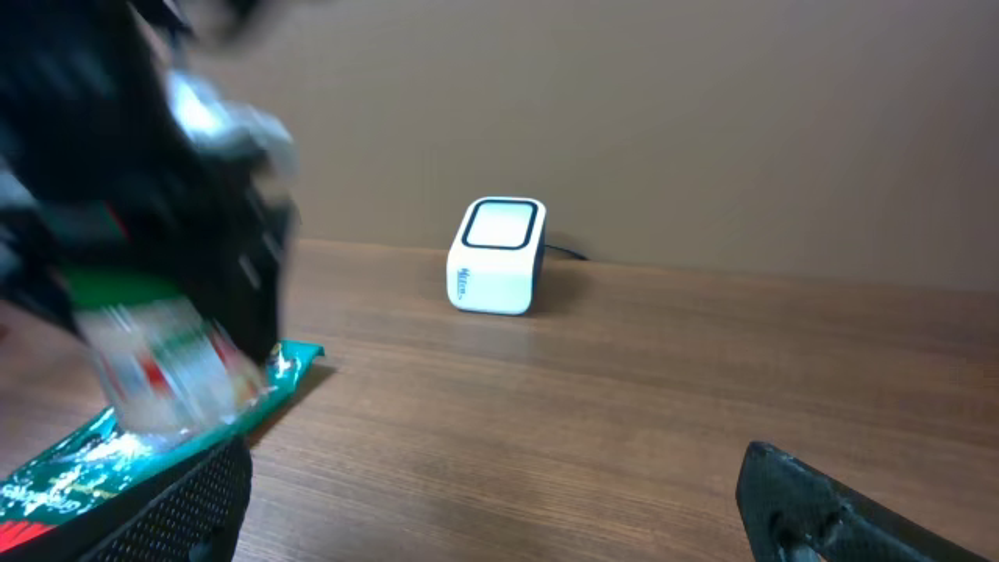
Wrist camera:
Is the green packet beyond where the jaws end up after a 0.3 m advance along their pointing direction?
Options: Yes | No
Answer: No
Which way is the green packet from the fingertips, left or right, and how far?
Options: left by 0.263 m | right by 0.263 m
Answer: left by 0.263 m
